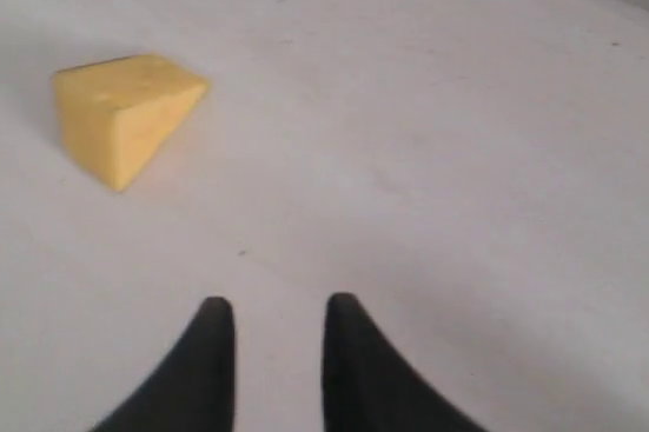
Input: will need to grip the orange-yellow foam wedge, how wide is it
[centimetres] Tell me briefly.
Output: Something like 4.8 cm.
